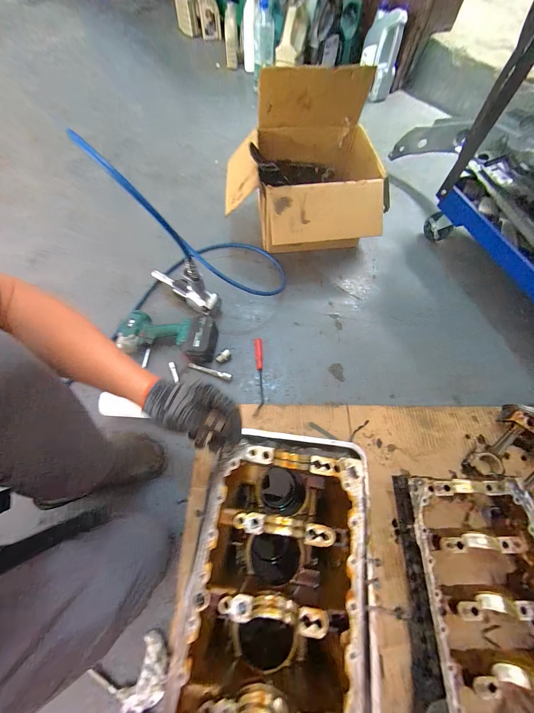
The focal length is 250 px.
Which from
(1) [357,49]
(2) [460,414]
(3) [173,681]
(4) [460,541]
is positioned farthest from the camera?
(1) [357,49]

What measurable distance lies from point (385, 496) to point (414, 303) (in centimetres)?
60.3

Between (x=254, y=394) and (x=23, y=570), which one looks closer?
(x=23, y=570)

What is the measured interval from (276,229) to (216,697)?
0.879 m

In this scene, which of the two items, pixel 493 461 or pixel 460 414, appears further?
pixel 460 414

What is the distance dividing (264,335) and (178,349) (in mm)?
251

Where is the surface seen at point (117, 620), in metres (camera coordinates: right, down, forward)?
(-0.222, 0.391, 0.369)

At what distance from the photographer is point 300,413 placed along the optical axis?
650 mm

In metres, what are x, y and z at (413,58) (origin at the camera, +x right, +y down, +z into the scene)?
(0.760, -1.548, 1.298)

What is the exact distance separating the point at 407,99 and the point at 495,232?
1319 millimetres

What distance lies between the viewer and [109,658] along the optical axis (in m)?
0.461

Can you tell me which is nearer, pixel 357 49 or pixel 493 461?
pixel 493 461

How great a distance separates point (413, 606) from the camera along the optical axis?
0.463 metres

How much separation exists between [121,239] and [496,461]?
4.797 feet

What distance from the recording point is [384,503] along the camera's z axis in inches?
22.47

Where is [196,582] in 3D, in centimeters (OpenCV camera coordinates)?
(-9.3, 29.9, 33.1)

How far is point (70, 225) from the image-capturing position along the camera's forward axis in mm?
999

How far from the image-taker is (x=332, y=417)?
2.118ft

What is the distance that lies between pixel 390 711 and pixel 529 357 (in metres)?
0.866

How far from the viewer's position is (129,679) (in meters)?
0.451

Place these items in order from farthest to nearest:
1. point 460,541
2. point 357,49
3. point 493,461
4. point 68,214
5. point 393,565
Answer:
point 357,49 → point 68,214 → point 493,461 → point 393,565 → point 460,541

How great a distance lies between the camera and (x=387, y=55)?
127.2 cm

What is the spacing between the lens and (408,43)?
125.0cm
